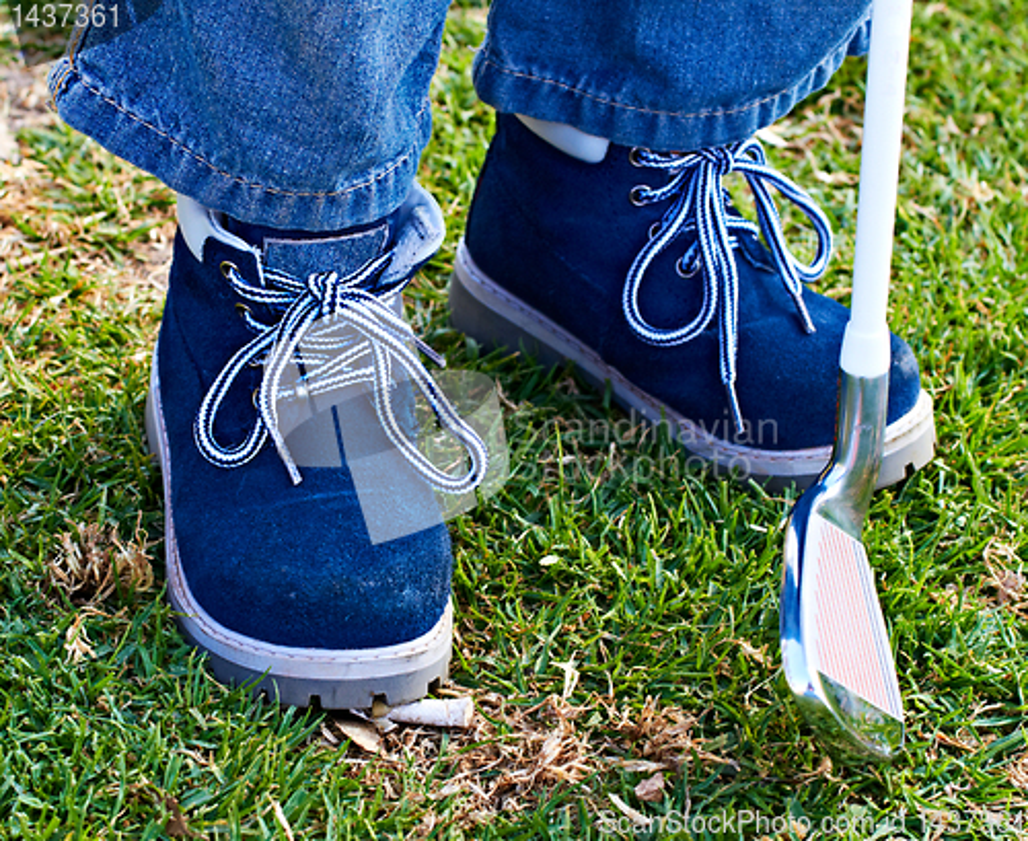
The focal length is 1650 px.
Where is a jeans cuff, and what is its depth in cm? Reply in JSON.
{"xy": [644, 116], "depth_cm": 57.0}
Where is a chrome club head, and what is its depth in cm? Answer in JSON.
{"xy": [839, 593], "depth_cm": 50.7}
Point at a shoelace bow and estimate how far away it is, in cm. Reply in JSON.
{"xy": [332, 364], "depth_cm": 53.4}
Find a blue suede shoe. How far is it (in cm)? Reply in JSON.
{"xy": [270, 492], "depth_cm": 52.9}
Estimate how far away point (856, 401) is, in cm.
51.5
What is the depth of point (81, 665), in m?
0.527
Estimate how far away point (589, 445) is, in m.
0.631
